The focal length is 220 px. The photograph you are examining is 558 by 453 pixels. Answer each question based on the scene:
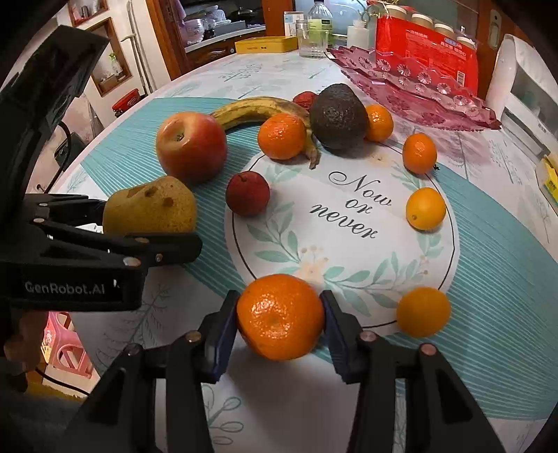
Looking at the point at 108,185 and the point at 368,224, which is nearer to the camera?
the point at 368,224

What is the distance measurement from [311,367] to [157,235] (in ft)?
0.374

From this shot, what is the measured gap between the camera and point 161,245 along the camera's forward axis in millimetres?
100

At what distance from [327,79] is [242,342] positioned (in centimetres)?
41.2

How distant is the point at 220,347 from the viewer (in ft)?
0.243

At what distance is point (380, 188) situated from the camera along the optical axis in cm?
16.6

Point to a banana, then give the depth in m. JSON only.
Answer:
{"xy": [258, 110], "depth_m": 0.201}

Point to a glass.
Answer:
(312, 42)

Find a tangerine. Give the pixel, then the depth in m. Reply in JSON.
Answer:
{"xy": [281, 315], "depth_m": 0.092}

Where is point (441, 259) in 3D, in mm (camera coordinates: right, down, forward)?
(126, 16, 131)

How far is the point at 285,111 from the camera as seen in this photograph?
0.633 ft

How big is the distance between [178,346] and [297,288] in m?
0.061

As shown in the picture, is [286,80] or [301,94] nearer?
[301,94]

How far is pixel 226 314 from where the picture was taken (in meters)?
0.094

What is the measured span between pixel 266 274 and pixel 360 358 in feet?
0.276

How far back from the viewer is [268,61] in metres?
0.391

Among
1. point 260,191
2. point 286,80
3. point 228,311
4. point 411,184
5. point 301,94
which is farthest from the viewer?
point 286,80

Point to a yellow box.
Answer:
[265,44]

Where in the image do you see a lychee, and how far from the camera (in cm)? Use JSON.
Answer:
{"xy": [304, 99], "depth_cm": 20.4}

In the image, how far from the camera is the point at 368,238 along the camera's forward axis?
0.145 m

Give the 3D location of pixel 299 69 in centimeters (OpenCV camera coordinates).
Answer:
(4.1, -35.6, 33.8)

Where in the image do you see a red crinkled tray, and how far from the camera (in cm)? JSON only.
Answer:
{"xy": [412, 84], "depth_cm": 12.9}

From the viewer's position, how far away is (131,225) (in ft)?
0.339
